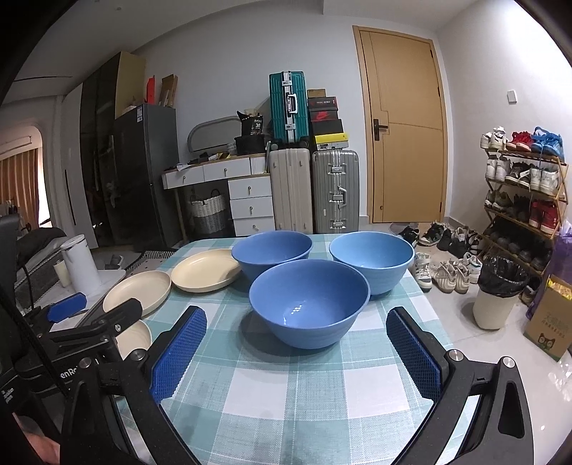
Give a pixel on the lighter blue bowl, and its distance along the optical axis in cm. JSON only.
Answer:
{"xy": [372, 259], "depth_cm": 47.2}

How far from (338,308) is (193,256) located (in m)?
0.423

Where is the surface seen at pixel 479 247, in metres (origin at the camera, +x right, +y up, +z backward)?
(1.502, -0.001, -1.310)

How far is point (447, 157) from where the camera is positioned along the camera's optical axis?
1814 millimetres

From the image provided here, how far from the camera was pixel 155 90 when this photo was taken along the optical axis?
61.69 inches

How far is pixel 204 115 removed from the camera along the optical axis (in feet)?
5.847

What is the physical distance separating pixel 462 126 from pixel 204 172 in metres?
2.513

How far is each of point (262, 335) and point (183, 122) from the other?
2349 mm

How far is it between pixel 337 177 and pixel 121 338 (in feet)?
5.084

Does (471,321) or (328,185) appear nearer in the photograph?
(471,321)

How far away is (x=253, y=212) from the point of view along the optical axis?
1701mm

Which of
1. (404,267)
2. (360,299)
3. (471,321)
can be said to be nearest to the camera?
(360,299)

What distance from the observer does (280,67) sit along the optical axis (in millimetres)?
1574

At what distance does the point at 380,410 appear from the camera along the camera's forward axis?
19.1 cm

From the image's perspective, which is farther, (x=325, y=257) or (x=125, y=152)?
(x=125, y=152)

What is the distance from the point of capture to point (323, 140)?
1.541 meters

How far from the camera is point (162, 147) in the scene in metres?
1.656

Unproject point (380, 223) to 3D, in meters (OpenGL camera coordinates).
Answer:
(0.900, 0.251, -2.179)

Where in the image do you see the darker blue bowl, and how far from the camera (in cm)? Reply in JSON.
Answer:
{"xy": [272, 252], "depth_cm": 52.0}
